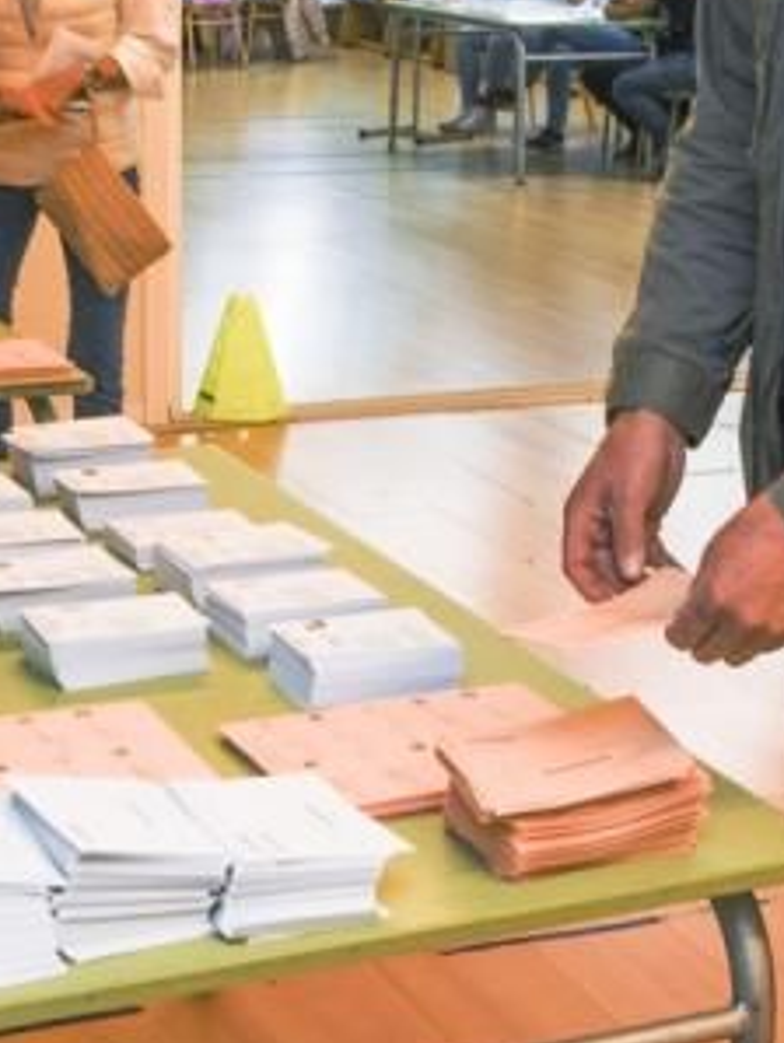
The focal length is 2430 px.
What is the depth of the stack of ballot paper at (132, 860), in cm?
162.6
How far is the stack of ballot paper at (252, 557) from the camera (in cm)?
239.5
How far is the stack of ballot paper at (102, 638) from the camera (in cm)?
214.3
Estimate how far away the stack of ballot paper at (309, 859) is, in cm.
164.3
